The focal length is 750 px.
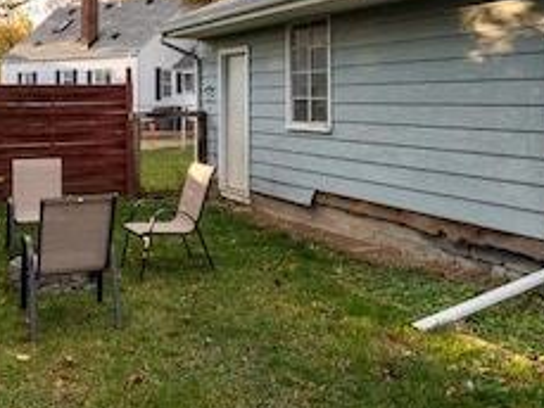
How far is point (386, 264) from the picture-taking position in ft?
23.4

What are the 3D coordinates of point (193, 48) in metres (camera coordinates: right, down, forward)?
(-1.35, -2.69, 12.66)

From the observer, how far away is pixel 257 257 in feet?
24.4

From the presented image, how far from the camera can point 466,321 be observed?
5.31m

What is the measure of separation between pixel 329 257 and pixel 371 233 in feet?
2.75

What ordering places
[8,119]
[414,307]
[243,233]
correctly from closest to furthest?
[414,307]
[243,233]
[8,119]

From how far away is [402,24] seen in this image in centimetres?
711

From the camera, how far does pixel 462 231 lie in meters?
6.68

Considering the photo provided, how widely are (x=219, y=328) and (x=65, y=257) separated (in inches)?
46.2

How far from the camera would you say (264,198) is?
10.3 metres

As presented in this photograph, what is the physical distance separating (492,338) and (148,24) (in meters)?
28.4

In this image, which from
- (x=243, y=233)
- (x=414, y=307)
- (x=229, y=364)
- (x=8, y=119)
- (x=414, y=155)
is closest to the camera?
(x=229, y=364)

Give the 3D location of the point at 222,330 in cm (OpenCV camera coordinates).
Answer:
(-34, 81, 513)

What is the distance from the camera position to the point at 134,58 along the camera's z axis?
29963 mm

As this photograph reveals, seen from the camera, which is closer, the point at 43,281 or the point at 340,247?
the point at 43,281

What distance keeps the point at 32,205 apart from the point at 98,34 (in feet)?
85.1

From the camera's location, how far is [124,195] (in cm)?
1113

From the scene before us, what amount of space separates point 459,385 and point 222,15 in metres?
6.57

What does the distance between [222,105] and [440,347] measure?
7.30 meters

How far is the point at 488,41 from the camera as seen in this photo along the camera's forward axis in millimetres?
6103

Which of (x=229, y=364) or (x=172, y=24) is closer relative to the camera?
(x=229, y=364)

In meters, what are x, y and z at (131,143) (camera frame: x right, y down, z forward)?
(-2.11, -0.93, 11.19)

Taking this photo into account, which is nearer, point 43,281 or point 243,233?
point 43,281
